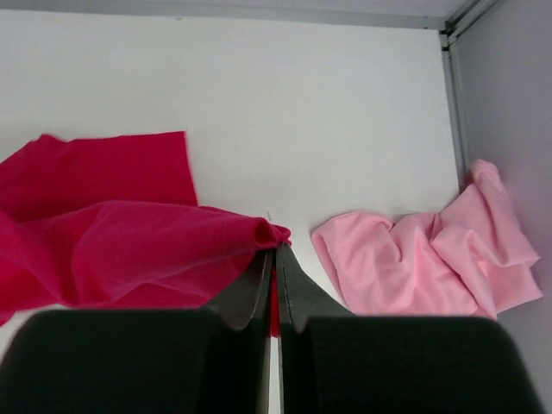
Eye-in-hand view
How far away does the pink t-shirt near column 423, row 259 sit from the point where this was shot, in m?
0.45 m
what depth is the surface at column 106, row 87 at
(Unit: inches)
17 in
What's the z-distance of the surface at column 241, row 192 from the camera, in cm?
45 cm
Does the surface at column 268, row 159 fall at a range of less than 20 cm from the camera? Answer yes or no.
no
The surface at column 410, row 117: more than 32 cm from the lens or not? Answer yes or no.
yes
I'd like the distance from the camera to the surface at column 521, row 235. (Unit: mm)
437 mm
